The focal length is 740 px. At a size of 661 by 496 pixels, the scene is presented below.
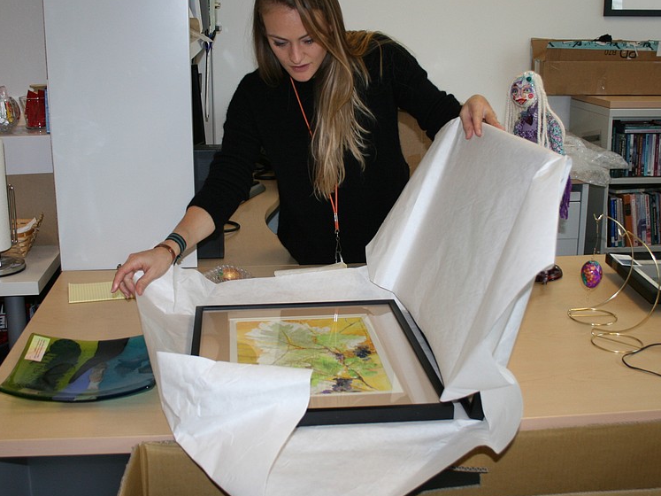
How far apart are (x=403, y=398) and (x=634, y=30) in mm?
3003

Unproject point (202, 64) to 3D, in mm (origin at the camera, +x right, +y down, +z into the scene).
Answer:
(-553, -792, 3154)

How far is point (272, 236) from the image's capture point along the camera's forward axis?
2312mm

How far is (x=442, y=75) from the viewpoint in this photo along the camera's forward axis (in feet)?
11.1

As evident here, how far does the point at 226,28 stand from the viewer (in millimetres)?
3191

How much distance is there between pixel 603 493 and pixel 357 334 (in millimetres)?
458

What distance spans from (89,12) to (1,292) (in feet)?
2.32

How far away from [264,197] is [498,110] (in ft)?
4.25

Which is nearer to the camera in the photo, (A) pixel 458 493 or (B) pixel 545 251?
(B) pixel 545 251

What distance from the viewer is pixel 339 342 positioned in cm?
119

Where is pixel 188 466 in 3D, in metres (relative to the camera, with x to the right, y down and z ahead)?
(-0.19, 0.29, 0.99)

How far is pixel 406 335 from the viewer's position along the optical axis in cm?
120

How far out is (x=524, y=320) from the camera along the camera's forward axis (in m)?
1.44

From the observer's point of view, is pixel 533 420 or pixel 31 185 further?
pixel 31 185

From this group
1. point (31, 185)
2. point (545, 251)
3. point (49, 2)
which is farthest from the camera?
point (31, 185)

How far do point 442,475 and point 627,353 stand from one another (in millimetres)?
459

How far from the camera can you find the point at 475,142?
1.23m

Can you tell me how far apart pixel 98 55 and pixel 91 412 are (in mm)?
863

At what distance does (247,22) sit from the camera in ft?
10.3

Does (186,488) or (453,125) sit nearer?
(186,488)

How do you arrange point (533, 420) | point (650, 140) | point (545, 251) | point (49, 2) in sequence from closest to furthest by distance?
point (545, 251) → point (533, 420) → point (49, 2) → point (650, 140)

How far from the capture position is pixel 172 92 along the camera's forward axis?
5.44ft

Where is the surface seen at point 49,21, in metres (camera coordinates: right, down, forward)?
(-0.61, -0.49, 1.58)
